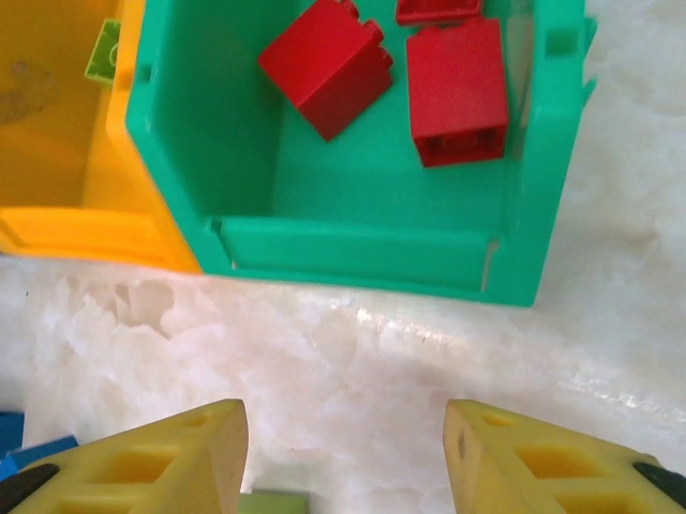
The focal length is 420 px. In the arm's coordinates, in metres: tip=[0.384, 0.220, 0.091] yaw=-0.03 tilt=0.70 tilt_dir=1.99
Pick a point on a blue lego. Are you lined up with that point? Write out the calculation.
Blue lego: at (17, 459)
Where the gripper would land if lowered vertically: (414, 381)
Gap right in the image ≈ -0.178 m
Gap up in the image ≈ -0.038 m
Image right, in the arm's axes = (cos(yaw), sin(yaw)) = (cos(-0.03), sin(-0.03)) = (1.000, -0.030)
Image up, in the arm's axes = (-sin(yaw), cos(yaw)) = (0.030, 1.000)
Move = gap right × image right + gap up × image up = -0.178 × (1.000, -0.030) + (-0.038) × (0.030, 1.000) = (-0.179, -0.033) m
Goal = tip + move = (0.384, 0.220) + (-0.179, -0.033) = (0.205, 0.187) m
Distance to move = √((-0.179)² + (-0.033)²) = 0.182 m
Lined up (within 0.02 m)? 0.182 ≥ 0.02, so no
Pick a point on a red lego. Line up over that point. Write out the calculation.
Red lego: at (327, 63)
Where the gripper would land if lowered vertically: (414, 381)
Gap right in the image ≈ -0.020 m
Gap up in the image ≈ 0.116 m
Image right, in the arm's axes = (cos(yaw), sin(yaw)) = (cos(-0.03), sin(-0.03)) = (1.000, -0.030)
Image up, in the arm's axes = (-sin(yaw), cos(yaw)) = (0.030, 1.000)
Move = gap right × image right + gap up × image up = -0.020 × (1.000, -0.030) + 0.116 × (0.030, 1.000) = (-0.017, 0.117) m
Goal = tip + move = (0.384, 0.220) + (-0.017, 0.117) = (0.367, 0.337) m
Distance to move = √((-0.017)² + 0.117²) = 0.118 m
Lined up already (within 0.02 m)? 0.118 ≥ 0.02, so no
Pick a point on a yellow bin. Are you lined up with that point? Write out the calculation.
Yellow bin: at (79, 197)
Where the gripper would land if lowered vertically: (414, 381)
Gap right in the image ≈ -0.180 m
Gap up in the image ≈ 0.094 m
Image right, in the arm's axes = (cos(yaw), sin(yaw)) = (cos(-0.03), sin(-0.03)) = (1.000, -0.030)
Image up, in the arm's axes = (-sin(yaw), cos(yaw)) = (0.030, 1.000)
Move = gap right × image right + gap up × image up = -0.180 × (1.000, -0.030) + 0.094 × (0.030, 1.000) = (-0.177, 0.099) m
Goal = tip + move = (0.384, 0.220) + (-0.177, 0.099) = (0.207, 0.319) m
Distance to move = √((-0.177)² + 0.099²) = 0.203 m
Lined up (within 0.02 m)? 0.203 ≥ 0.02, so no
